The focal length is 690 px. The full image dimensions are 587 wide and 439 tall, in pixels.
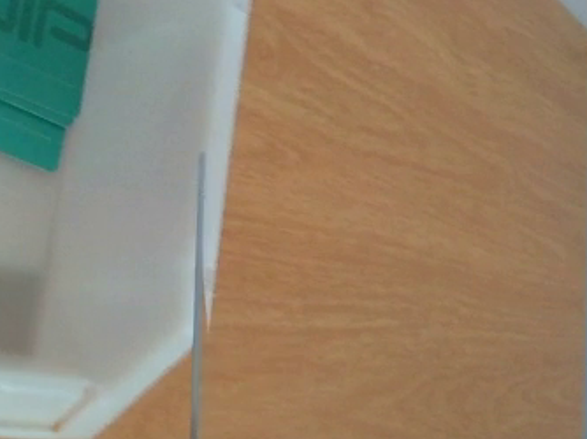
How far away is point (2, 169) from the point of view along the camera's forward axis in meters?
0.231

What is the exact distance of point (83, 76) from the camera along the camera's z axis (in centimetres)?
25.3

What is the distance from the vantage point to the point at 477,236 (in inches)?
21.06

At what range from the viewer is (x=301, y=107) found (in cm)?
37.5

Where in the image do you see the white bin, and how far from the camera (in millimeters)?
(139,281), 211 millimeters

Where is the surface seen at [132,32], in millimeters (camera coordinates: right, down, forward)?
(-57, -66, 242)

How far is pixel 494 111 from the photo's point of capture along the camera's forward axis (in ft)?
1.865

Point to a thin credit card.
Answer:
(197, 325)

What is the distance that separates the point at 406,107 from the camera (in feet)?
1.517

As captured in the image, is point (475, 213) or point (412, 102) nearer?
point (412, 102)

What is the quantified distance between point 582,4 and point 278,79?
0.468 meters

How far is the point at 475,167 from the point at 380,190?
0.443 ft

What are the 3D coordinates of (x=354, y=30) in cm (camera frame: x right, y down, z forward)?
(3.4, -11.0, 41.8)

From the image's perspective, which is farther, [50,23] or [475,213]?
[475,213]

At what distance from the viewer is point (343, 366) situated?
39.4 centimetres

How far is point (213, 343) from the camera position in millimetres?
313

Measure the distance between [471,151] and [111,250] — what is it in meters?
0.369

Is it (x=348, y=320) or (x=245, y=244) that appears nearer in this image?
(x=245, y=244)

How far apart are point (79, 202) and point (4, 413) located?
3.15 inches
